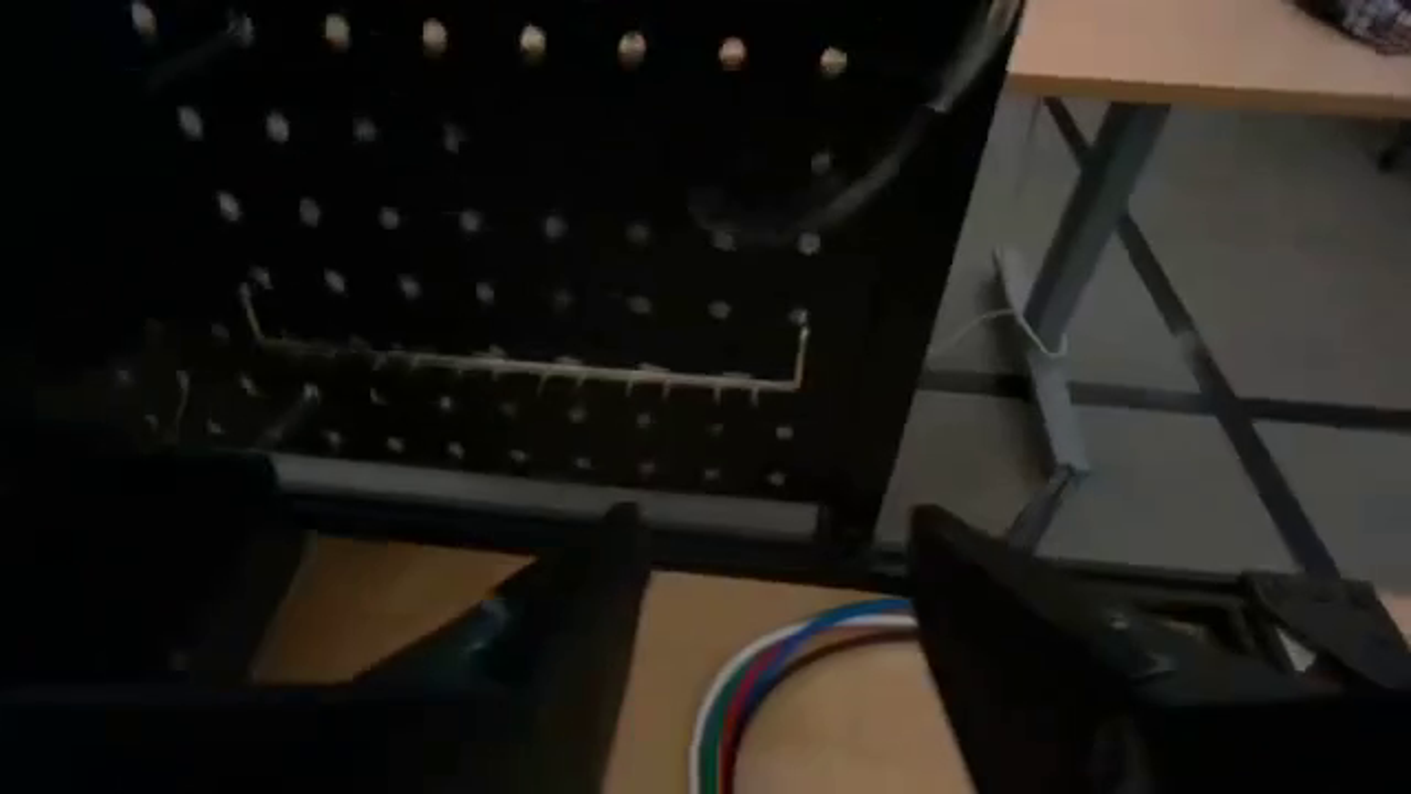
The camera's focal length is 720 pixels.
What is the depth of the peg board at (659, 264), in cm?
28.6
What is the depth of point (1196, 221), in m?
2.17
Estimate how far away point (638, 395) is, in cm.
31.8
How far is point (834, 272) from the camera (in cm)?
26.5
